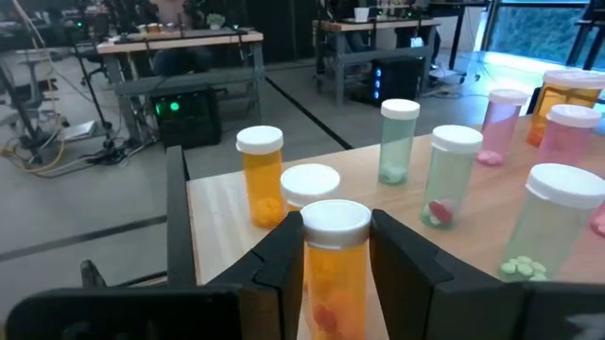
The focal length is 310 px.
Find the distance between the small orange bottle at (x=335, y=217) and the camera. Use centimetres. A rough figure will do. Its depth is about 11 centimetres.
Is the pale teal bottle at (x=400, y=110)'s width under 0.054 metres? Yes
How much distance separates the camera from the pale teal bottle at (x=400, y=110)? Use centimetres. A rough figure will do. Somewhere near 22 centimetres.
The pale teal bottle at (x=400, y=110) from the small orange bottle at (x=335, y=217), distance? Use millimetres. Close to 135 millimetres.
